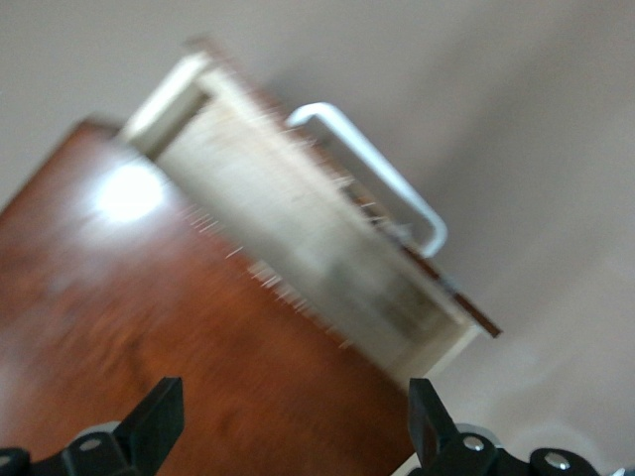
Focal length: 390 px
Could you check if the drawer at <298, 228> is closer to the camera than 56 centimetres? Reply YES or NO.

YES.

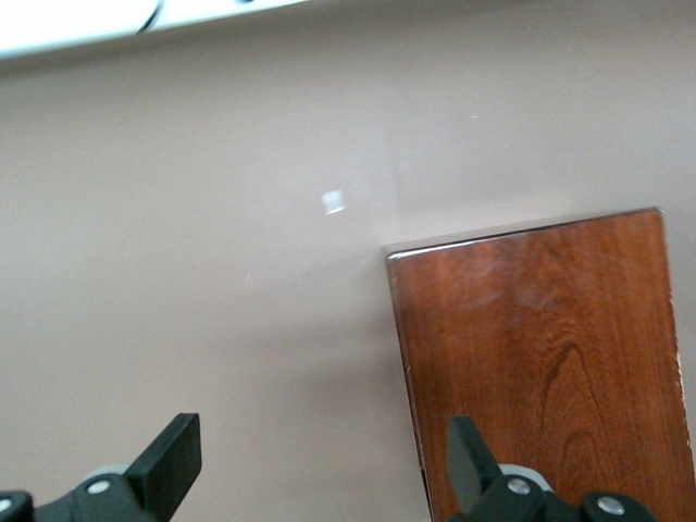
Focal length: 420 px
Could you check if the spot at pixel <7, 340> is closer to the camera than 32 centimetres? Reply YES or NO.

NO.

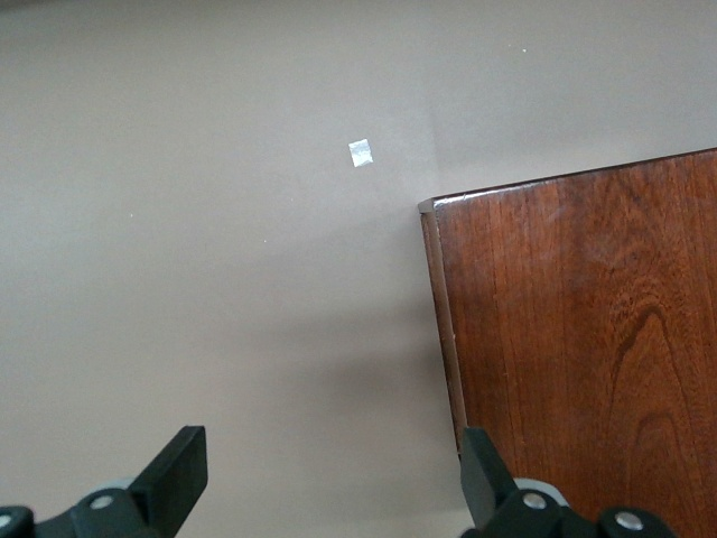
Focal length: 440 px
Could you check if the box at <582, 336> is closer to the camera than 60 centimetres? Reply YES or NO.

YES.

